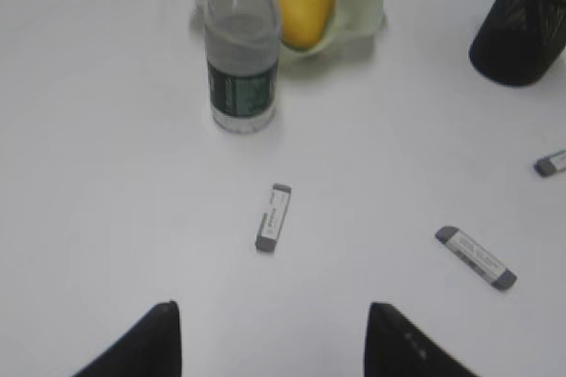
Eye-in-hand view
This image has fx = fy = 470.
Operator: Sliding the eraser @ [474, 255] straight sideways in the image until it meets the bottle @ [241, 28], which direction would it travel: right or left? Return JSON.
Robot: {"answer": "left"}
Operator: If the eraser @ [474, 255] were stacked directly on top of the bottle @ [241, 28], which way would the eraser @ [474, 255] have to shift sideways in the image: left or right? Return JSON.
Robot: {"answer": "left"}
